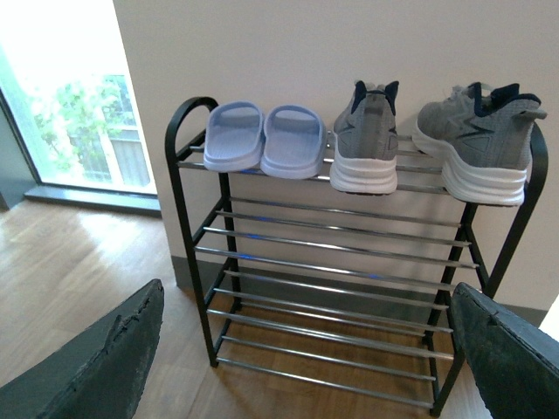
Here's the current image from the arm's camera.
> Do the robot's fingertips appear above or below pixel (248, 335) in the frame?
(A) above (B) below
A
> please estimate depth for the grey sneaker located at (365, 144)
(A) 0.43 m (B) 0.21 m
A
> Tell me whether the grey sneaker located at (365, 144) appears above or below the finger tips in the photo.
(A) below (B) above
B
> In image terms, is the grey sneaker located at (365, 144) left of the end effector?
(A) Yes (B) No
B
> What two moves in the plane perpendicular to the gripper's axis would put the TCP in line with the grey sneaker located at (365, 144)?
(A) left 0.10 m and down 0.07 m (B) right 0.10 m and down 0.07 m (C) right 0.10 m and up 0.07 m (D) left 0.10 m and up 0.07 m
B
